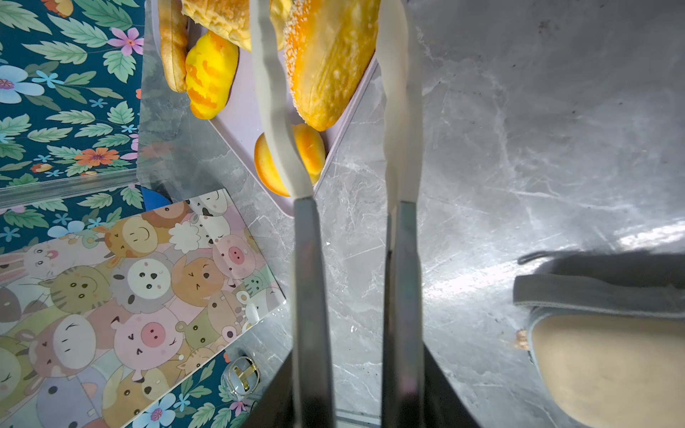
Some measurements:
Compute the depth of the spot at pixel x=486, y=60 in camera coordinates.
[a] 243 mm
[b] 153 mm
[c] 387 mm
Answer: [b]
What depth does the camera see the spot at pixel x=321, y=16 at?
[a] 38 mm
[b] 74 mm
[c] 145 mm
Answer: [c]
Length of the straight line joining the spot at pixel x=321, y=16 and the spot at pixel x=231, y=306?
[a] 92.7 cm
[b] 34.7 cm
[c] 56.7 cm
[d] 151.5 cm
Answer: [b]
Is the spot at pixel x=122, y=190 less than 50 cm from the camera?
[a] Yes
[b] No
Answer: [b]
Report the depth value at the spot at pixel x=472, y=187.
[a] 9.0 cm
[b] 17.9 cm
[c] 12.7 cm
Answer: [b]
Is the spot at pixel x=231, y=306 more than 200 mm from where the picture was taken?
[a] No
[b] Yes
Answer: [b]
